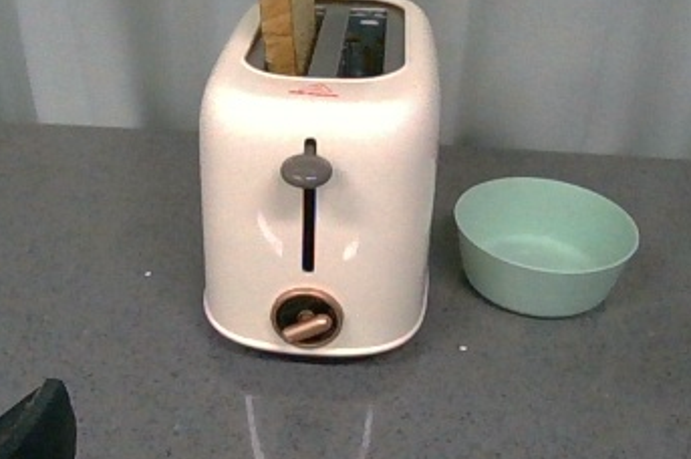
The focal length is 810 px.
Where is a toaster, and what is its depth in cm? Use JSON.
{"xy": [319, 162], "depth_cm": 37.3}
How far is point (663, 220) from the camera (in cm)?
63.5
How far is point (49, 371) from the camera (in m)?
0.46
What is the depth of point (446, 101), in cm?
71.9
